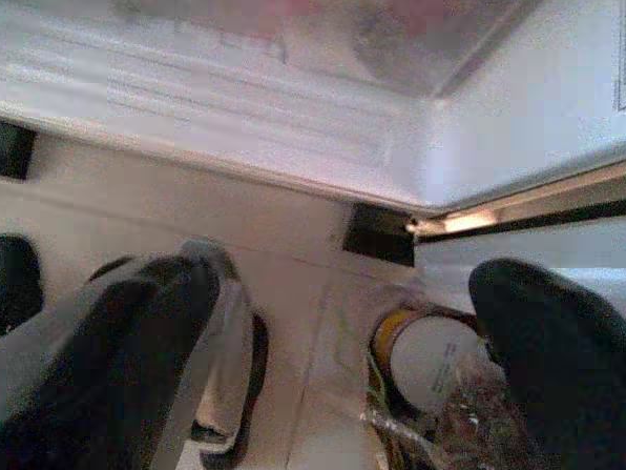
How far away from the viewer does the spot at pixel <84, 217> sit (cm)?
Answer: 54.0
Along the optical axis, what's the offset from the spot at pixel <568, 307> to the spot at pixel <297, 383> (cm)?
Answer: 49.7
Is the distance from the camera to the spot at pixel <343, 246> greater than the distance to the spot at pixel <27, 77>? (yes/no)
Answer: Yes.
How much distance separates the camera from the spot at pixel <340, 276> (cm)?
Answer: 55.9
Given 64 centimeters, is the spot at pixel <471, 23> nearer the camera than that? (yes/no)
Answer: Yes.
